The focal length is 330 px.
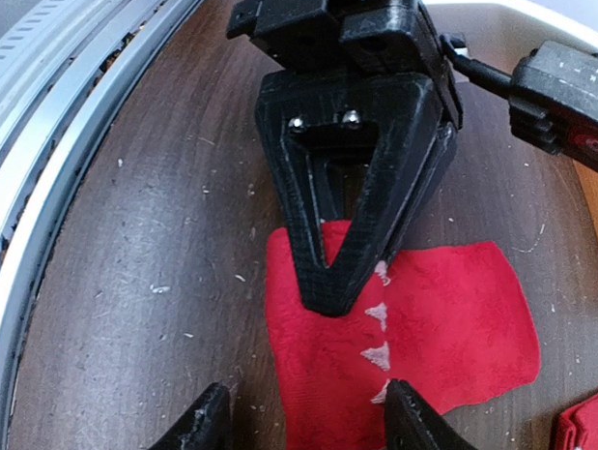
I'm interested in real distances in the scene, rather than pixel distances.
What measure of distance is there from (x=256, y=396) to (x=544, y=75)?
0.144 meters

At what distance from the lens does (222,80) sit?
0.176 meters

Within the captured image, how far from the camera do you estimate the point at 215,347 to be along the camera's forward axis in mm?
117

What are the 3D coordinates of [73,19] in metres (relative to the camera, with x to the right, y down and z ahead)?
(-0.167, -0.151, 0.170)

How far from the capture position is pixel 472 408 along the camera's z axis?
0.424ft

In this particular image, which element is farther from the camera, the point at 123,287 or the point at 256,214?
the point at 256,214

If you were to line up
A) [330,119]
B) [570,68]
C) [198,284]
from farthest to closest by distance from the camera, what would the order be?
[198,284] > [330,119] > [570,68]

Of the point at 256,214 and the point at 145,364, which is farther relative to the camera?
the point at 256,214

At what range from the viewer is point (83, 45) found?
166mm

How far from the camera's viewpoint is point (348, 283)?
10.1 cm

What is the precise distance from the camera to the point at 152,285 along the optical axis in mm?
120

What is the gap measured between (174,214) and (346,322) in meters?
0.085

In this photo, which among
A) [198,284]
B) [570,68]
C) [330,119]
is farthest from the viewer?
[198,284]

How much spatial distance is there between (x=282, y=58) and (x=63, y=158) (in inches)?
4.58

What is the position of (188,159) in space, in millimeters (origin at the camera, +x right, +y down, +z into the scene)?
(-53, -31, 149)

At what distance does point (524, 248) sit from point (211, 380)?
200mm

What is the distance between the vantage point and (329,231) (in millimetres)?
115

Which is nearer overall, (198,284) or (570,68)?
(570,68)

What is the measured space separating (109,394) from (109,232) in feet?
0.217

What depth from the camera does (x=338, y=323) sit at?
101mm

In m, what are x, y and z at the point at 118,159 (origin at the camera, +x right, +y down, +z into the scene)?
(-0.087, -0.031, 0.139)

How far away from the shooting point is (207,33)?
0.193 meters

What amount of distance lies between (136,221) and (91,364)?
0.063 m
